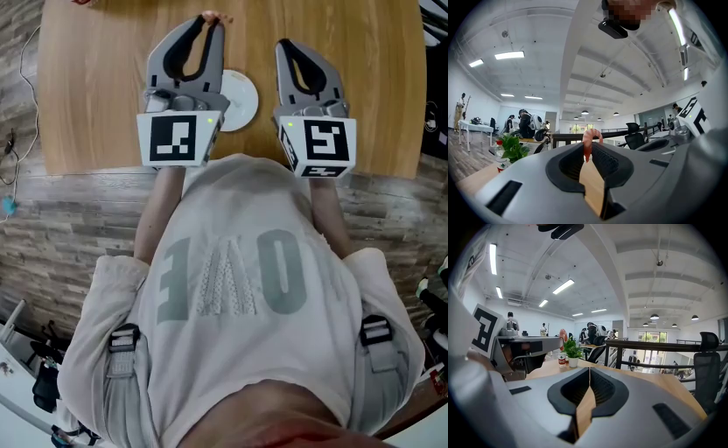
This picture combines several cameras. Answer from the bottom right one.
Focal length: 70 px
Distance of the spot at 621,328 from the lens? 4.86 meters
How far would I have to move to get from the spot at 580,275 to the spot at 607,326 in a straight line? 3.99 meters
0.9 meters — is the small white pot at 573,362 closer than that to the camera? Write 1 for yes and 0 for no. 1
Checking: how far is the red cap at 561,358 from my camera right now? 0.53 meters
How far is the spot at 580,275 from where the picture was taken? 2.30 meters
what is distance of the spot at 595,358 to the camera 1.12 meters
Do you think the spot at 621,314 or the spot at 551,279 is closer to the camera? the spot at 551,279
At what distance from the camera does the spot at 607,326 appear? 5.28 meters
